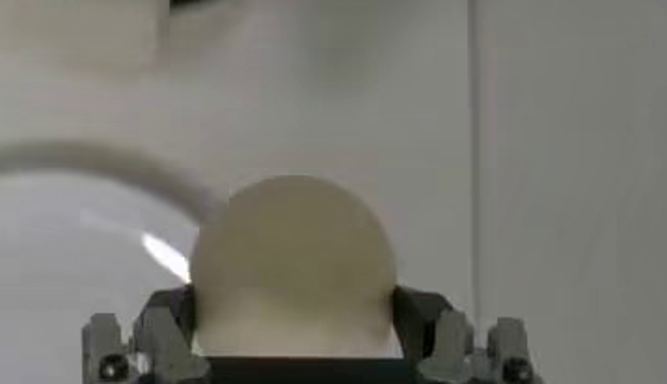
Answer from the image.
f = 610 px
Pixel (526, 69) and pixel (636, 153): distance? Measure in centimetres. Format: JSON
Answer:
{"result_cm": 13.4}
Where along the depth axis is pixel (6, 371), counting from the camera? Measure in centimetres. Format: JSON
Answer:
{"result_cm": 39.0}
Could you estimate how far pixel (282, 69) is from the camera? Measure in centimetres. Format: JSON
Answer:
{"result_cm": 47.5}
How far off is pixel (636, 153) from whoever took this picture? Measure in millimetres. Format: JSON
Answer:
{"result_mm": 592}
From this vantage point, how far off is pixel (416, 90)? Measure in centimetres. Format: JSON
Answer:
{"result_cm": 51.6}
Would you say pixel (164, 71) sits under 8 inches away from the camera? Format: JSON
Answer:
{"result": false}
